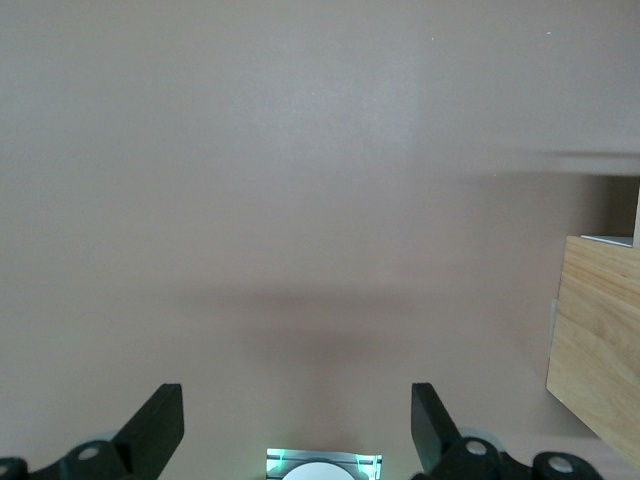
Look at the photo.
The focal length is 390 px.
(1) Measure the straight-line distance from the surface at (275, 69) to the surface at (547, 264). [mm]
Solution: 463 millimetres
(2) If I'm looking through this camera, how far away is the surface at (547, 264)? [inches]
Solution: 21.7 inches
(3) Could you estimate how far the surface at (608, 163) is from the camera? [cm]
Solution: 52.3 centimetres
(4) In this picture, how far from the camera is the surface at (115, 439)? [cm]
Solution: 11.7 centimetres
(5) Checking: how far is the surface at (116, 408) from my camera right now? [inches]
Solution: 23.6 inches
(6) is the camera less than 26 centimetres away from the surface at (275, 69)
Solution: nope
